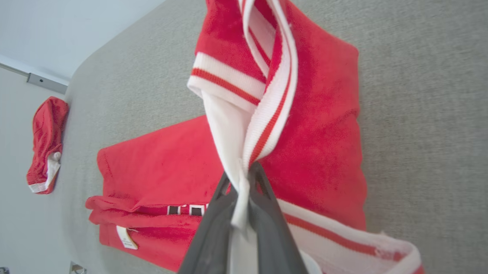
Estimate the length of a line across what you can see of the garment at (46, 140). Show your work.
Actual size: about 20.5 cm
Edge pixels: (39, 193), (53, 96)
Apparent size = sqrt((53 - 39)^2 + (193 - 96)^2) = 98 px
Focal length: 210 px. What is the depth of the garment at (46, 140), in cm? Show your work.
Depth = focal length * actual size / apparent size = 210 * 20.5 / 98 = 43.9 cm
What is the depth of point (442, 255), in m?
0.11
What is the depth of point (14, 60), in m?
0.77
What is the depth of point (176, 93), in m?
0.24
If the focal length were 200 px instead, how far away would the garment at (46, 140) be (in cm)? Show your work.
Depth = focal length * actual size / apparent size = 200 * 20.5 / 98 = 41.8 cm
